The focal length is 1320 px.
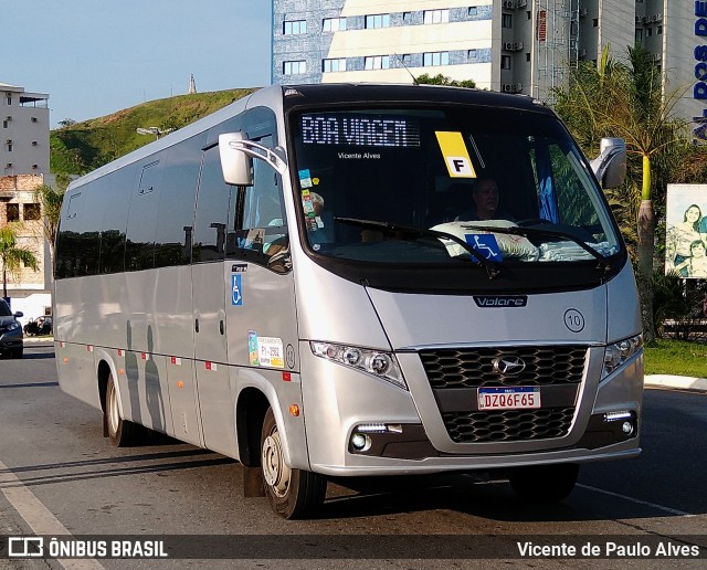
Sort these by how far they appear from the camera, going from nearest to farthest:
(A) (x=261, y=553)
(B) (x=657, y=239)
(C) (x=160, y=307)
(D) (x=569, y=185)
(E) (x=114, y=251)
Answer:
(A) (x=261, y=553), (D) (x=569, y=185), (C) (x=160, y=307), (E) (x=114, y=251), (B) (x=657, y=239)

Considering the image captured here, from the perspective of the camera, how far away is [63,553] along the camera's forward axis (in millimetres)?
8078

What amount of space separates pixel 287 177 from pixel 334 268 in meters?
0.85

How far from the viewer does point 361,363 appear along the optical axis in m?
7.99

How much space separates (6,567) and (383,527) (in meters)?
2.43

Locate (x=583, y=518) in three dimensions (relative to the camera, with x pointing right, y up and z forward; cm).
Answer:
(155, -157, 889)

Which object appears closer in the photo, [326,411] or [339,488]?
[326,411]

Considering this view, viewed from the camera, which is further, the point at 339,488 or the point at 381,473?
the point at 339,488

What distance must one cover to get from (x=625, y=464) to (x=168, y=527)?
459 centimetres

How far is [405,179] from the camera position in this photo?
345 inches

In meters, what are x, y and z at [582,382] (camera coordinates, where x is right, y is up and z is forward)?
(1.43, -0.61, 8.27)

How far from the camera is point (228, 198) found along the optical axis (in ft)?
33.1

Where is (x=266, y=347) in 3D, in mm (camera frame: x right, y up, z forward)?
(-584, -420, 8898)

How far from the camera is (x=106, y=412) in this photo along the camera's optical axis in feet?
48.0

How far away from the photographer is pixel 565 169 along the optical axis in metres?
9.36

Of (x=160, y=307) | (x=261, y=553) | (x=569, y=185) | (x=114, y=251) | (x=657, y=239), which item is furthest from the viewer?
(x=657, y=239)

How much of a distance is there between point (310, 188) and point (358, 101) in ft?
2.60

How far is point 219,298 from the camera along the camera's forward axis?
1008 cm

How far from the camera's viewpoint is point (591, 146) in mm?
37125

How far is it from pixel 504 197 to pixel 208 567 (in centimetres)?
322

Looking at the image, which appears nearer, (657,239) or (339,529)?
(339,529)

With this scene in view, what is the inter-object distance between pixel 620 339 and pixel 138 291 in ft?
19.4

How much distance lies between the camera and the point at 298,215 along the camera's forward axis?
854 centimetres
